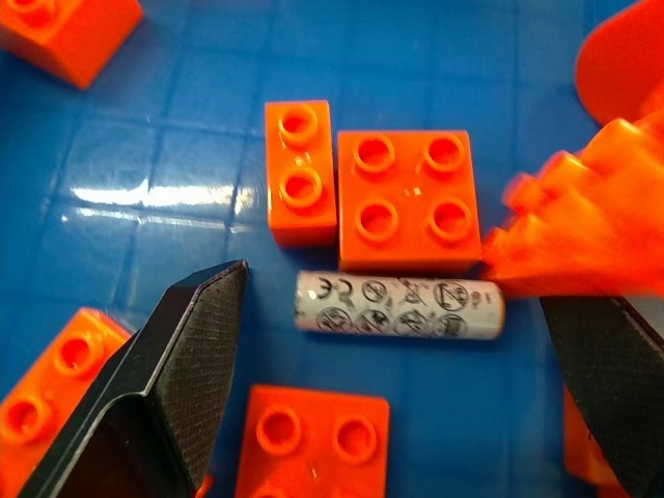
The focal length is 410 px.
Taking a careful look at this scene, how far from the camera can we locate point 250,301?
10.7 cm

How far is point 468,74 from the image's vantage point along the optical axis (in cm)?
12.7

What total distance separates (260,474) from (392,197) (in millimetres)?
66

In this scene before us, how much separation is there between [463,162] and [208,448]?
8.0 cm

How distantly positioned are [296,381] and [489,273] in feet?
0.17

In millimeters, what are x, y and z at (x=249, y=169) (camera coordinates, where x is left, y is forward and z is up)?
(22, 119, 23)

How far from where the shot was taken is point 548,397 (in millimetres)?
99

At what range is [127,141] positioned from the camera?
120 mm

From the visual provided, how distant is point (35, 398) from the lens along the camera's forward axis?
0.274 feet

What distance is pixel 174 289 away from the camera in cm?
7.7

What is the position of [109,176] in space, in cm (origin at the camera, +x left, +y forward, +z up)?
(6.2, 11.7, 2.1)

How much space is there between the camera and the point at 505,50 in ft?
0.42

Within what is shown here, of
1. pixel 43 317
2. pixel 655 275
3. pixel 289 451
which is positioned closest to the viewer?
pixel 655 275

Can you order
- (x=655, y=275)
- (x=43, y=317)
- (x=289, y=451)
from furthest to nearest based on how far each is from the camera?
1. (x=43, y=317)
2. (x=289, y=451)
3. (x=655, y=275)

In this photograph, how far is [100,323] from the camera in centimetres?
9.4

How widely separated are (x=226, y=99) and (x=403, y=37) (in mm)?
60

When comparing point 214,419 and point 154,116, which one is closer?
point 214,419

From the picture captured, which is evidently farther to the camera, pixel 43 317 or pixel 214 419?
pixel 43 317

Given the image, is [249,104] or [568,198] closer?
[568,198]

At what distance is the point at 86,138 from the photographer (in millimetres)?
120

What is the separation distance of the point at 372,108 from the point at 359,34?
28mm

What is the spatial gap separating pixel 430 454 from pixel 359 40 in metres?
0.12

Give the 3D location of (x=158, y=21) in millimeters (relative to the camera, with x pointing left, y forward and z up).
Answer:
(55, 132, 74)
